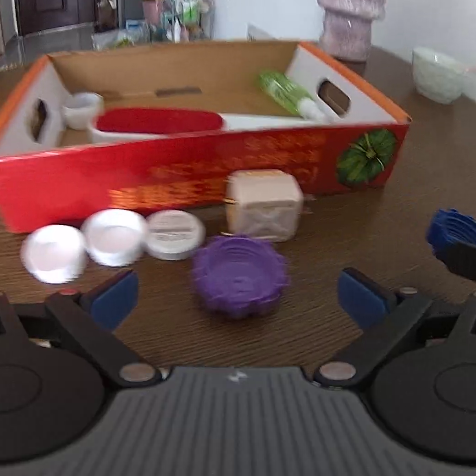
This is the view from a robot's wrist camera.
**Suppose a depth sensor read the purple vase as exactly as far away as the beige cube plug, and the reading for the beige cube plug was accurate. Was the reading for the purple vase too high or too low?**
too low

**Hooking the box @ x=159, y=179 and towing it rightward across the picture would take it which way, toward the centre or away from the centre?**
toward the centre

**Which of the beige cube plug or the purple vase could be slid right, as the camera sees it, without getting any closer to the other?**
the purple vase

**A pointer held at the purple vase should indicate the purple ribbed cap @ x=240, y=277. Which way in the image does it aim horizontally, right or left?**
left

